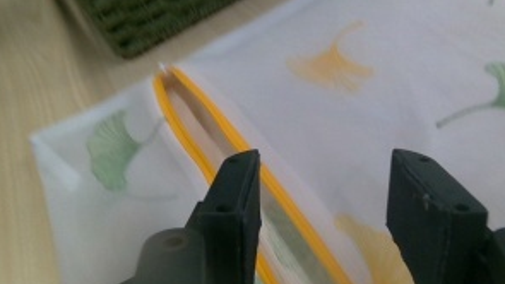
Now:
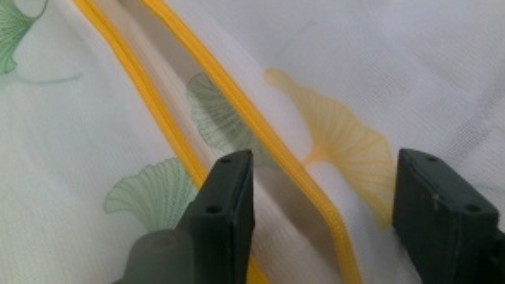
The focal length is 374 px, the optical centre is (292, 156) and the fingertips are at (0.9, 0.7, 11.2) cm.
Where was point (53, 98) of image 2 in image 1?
[155, 213]
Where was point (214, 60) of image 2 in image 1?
[282, 189]
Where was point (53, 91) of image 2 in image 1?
[155, 207]
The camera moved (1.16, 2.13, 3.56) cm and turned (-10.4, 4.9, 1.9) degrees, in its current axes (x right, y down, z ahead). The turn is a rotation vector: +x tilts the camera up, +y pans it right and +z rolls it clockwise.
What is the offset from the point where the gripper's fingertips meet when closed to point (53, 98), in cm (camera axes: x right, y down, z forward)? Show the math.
In image 1: (155, 213)
Lens distortion: small
With the camera's turn undone = (155, 213) rotated by (10.4, -4.9, -1.9) degrees = (120, 151)
Parallax in x = 120 - 53 = 67 px
Pixels from centre = 120 - 292 = -172 px
Depth = (focal length · move right - pixels from centre · move ahead) / parallax = (374 · 1.16 - (-172) · 3.56) / 67 = (433.84 - (-612.32)) / 67 = 1046.16 / 67 = 15.6 cm
Right of the camera = (x - centre x) · depth / focal length = (53 - 292) · 15.6 / 374 = -10.0 cm
Down from the camera = (y - centre y) · depth / focal length = (98 - 156) · 15.6 / 374 = -2.4 cm
Offset = (right, down, depth) - fingertips = (-10.0, -2.4, 15.6) - (0.9, 0.7, 11.2) = (-10.9, -3.1, 4.4) cm
Between the fingers? no
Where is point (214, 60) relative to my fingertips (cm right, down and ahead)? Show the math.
In image 1: (282, 189)
Lens distortion: small
With the camera's turn undone = (282, 189) rotated by (10.4, -4.9, -1.9) degrees = (250, 122)
Parallax in y = 122 - 60 = 62 px
Pixels from centre = 122 - 156 = -34 px
Depth = (focal length · move down - pixels from centre · move ahead) / parallax = (374 · 2.13 - (-34) · 3.56) / 62 = (796.62 - (-121.04)) / 62 = 917.66 / 62 = 14.8 cm
Right of the camera = (x - centre x) · depth / focal length = (214 - 292) · 14.8 / 374 = -3.1 cm
Down from the camera = (y - centre y) · depth / focal length = (60 - 156) · 14.8 / 374 = -3.8 cm
Offset = (right, down, depth) - fingertips = (-3.1, -3.8, 14.8) - (0.9, 0.7, 11.2) = (-4.0, -4.5, 3.6) cm
Between the fingers? no
